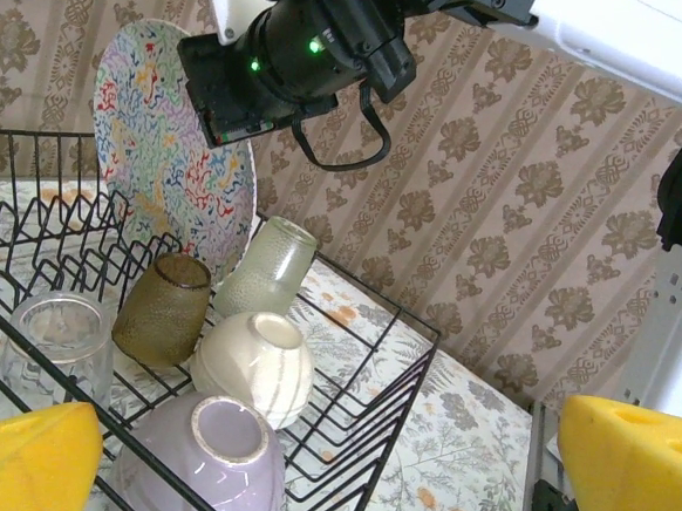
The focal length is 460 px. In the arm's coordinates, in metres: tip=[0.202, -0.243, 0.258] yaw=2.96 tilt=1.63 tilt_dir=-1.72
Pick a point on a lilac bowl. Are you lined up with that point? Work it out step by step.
Lilac bowl: at (216, 442)
Where the gripper would land if lowered straight down: below the image
Gap right in the image: about -0.001 m
Gap up in the image: about 0.136 m
Image right, in the arm's axes = (cos(yaw), sin(yaw)) = (cos(2.96), sin(2.96)) = (-0.984, 0.181)
Image up, in the arm's axes = (-sin(yaw), cos(yaw)) = (-0.181, -0.984)
Move = gap right * image right + gap up * image up = -0.001 * (-0.984, 0.181) + 0.136 * (-0.181, -0.984) = (-0.024, -0.134) m
Goal = tip + move = (0.202, -0.243) + (-0.024, -0.134) = (0.178, -0.377) m
Distance to move = sqrt((-0.024)^2 + (-0.134)^2) = 0.136 m
Lined up (within 0.02 m)? 0.136 >= 0.02, so no
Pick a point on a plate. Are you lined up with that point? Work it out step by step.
Plate: at (188, 190)
Where the gripper would land if lowered straight down: below the image
Gap right in the image: about -0.101 m
Gap up in the image: about 0.350 m
Image right, in the arm's axes = (cos(yaw), sin(yaw)) = (cos(2.96), sin(2.96)) = (-0.984, 0.181)
Image up, in the arm's axes = (-sin(yaw), cos(yaw)) = (-0.181, -0.984)
Move = gap right * image right + gap up * image up = -0.101 * (-0.984, 0.181) + 0.350 * (-0.181, -0.984) = (0.036, -0.363) m
Goal = tip + move = (0.202, -0.243) + (0.036, -0.363) = (0.238, -0.606) m
Distance to move = sqrt(0.036^2 + (-0.363)^2) = 0.365 m
Lined up (within 0.02 m)? 0.365 >= 0.02, so no
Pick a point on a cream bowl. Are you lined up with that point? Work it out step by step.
Cream bowl: at (252, 359)
Where the gripper would land if lowered straight down: below the image
Gap right in the image: about 0.010 m
Gap up in the image: about 0.238 m
Image right, in the arm's axes = (cos(yaw), sin(yaw)) = (cos(2.96), sin(2.96)) = (-0.984, 0.181)
Image up, in the arm's axes = (-sin(yaw), cos(yaw)) = (-0.181, -0.984)
Move = gap right * image right + gap up * image up = 0.010 * (-0.984, 0.181) + 0.238 * (-0.181, -0.984) = (-0.053, -0.232) m
Goal = tip + move = (0.202, -0.243) + (-0.053, -0.232) = (0.149, -0.475) m
Distance to move = sqrt((-0.053)^2 + (-0.232)^2) = 0.238 m
Lined up (within 0.02 m)? 0.238 >= 0.02, so no
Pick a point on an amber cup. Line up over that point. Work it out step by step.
Amber cup: at (156, 329)
Where the gripper would land if lowered straight down: below the image
Gap right in the image: about -0.071 m
Gap up in the image: about 0.246 m
Image right, in the arm's axes = (cos(yaw), sin(yaw)) = (cos(2.96), sin(2.96)) = (-0.984, 0.181)
Image up, in the arm's axes = (-sin(yaw), cos(yaw)) = (-0.181, -0.984)
Move = gap right * image right + gap up * image up = -0.071 * (-0.984, 0.181) + 0.246 * (-0.181, -0.984) = (0.025, -0.255) m
Goal = tip + move = (0.202, -0.243) + (0.025, -0.255) = (0.227, -0.498) m
Distance to move = sqrt(0.025^2 + (-0.255)^2) = 0.256 m
Lined up to begin with (within 0.02 m)? 0.256 >= 0.02, so no
